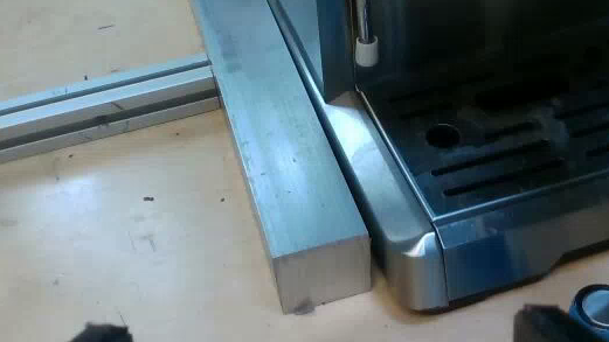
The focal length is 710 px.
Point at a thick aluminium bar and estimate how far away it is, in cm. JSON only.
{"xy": [263, 135], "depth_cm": 40.7}
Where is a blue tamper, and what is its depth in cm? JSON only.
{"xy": [603, 313], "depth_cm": 29.1}
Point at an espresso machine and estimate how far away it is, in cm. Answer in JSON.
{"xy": [485, 147], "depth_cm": 37.7}
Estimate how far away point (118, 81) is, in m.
0.488
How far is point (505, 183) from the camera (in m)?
0.360
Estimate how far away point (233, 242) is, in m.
0.422
